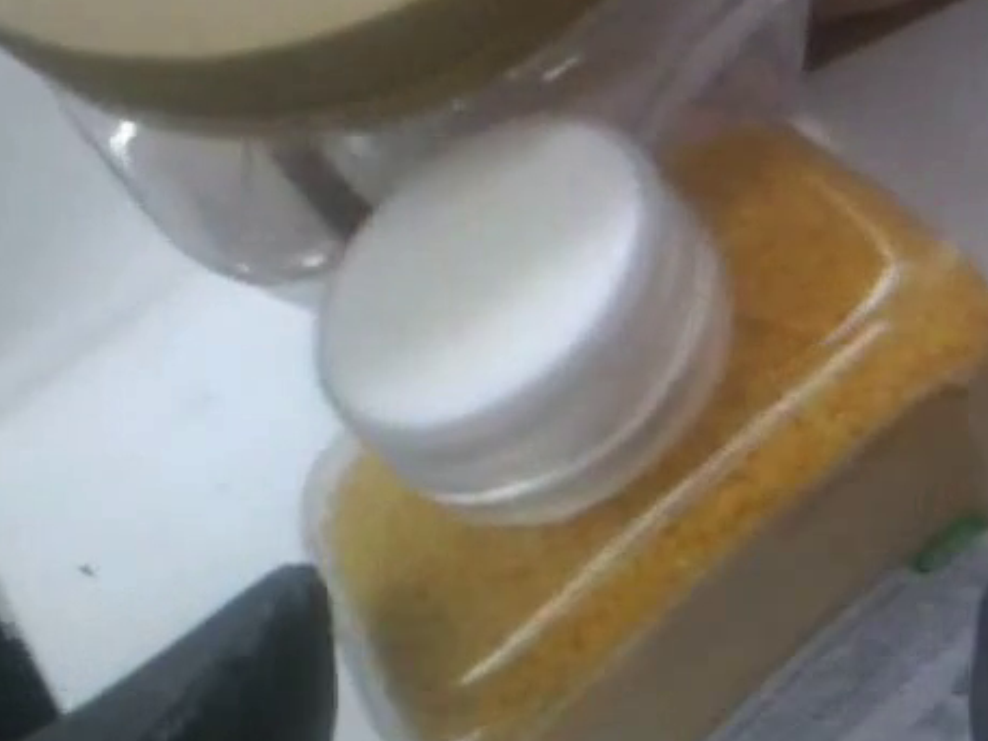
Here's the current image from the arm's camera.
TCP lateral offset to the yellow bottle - 0.3cm right
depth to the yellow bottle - 10.4cm
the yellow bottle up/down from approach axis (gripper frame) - 2.3cm up
